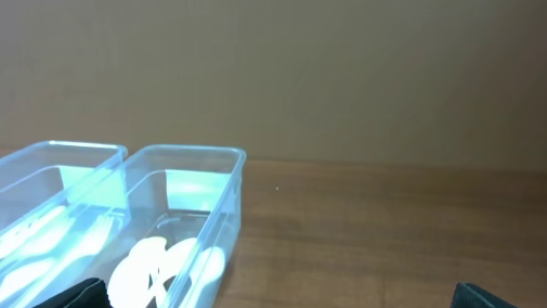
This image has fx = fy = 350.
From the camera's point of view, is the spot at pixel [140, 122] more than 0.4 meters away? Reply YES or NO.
YES
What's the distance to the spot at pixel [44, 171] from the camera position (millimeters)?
447 millimeters or so.
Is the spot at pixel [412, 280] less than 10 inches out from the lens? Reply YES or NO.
NO
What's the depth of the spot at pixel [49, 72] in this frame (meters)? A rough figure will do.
Around 0.63 meters.
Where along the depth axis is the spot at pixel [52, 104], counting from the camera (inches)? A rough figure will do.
I'd estimate 26 inches.
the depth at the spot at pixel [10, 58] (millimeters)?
632 millimeters from the camera.
